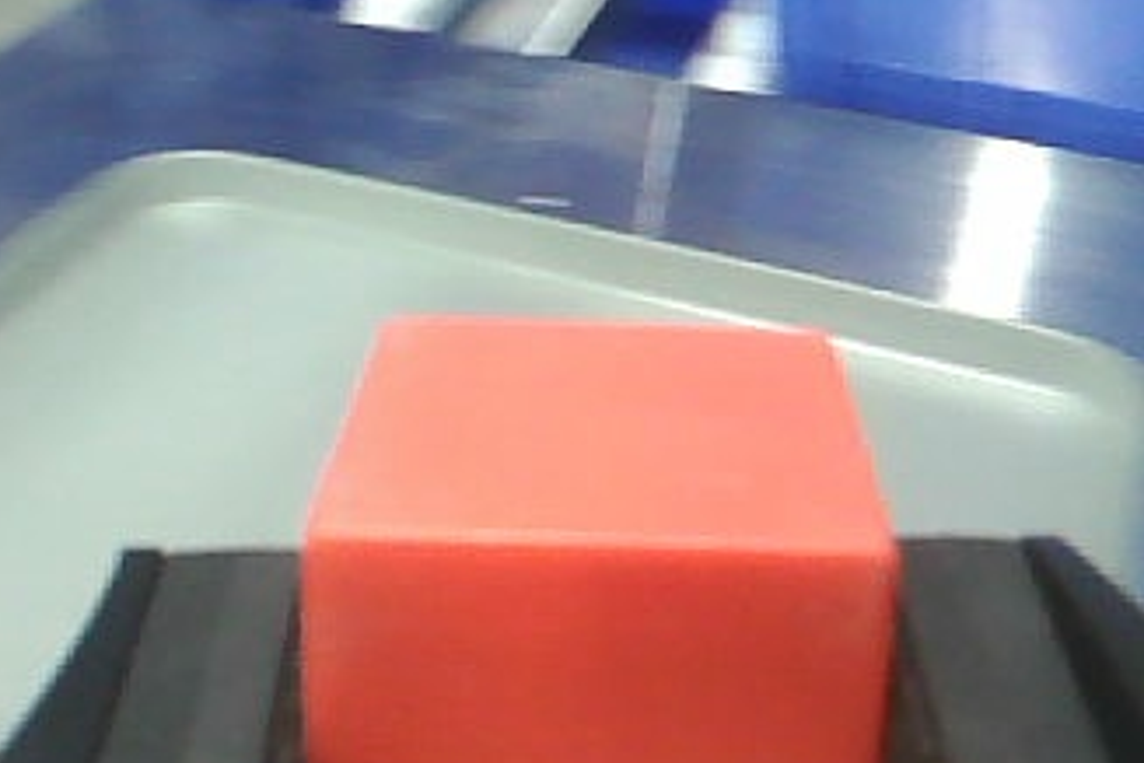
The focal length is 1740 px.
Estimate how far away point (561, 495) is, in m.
0.105
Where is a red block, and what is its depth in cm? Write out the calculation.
Pixel: (599, 596)
Edges: (304, 661), (884, 685)
Span in pixels = √((884 − 304)² + (685 − 661)²) = 580 px
Real span ≈ 3.4 cm
Depth = focal length × real span / span in pixels = 1740 × 3.4 / 580 = 10.2 cm
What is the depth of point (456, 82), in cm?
66.4
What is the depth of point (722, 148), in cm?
62.3
